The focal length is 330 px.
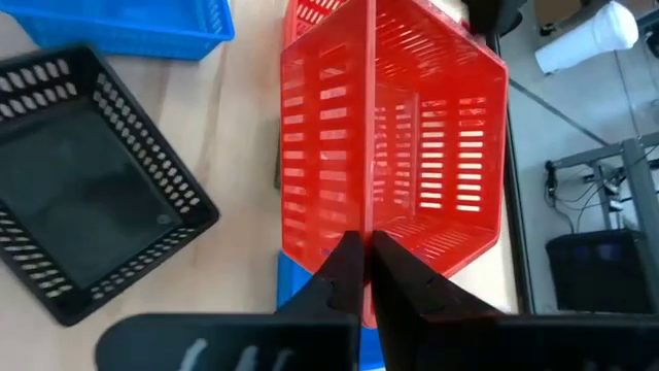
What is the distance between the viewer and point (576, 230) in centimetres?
260.2

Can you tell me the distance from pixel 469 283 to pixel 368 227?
41.7 cm

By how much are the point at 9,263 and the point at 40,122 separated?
11.6cm

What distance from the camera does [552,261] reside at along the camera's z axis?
2.369 m

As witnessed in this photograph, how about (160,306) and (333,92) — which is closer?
(333,92)

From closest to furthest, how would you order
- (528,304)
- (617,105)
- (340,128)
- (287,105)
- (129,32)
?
1. (340,128)
2. (287,105)
3. (129,32)
4. (528,304)
5. (617,105)

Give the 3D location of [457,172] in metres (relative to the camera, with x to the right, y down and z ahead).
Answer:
(0.084, -0.010, 0.228)

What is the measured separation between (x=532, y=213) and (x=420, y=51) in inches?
100.07

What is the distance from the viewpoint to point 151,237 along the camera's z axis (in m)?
0.266

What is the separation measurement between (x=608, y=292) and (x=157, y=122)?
262.4 centimetres

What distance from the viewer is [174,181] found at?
0.256 metres

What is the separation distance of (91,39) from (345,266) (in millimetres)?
283

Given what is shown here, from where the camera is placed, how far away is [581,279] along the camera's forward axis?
2.181 meters

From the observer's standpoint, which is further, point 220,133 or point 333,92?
point 220,133

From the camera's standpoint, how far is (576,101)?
10.651 feet

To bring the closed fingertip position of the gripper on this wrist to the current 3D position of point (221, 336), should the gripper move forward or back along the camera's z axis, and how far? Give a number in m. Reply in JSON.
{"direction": "back", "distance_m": 0.074}

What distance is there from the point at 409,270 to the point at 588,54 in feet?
12.004

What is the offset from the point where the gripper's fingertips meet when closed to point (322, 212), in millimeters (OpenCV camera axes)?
(-15, -9, 19)

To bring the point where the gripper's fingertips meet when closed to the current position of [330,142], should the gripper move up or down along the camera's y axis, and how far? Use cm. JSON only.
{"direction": "up", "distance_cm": 3.5}

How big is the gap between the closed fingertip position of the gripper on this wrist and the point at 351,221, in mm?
10

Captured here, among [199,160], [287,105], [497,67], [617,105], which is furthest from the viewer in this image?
[617,105]

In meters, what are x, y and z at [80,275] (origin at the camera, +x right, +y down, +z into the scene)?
(-0.179, 0.062, 0.235)

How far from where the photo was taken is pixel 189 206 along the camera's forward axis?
0.855 ft

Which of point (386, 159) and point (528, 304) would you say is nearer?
point (386, 159)

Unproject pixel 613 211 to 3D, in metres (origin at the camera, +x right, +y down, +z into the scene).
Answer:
(2.134, 0.181, 2.537)

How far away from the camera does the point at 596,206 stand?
2.717 meters

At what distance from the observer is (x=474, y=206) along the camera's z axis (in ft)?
0.727
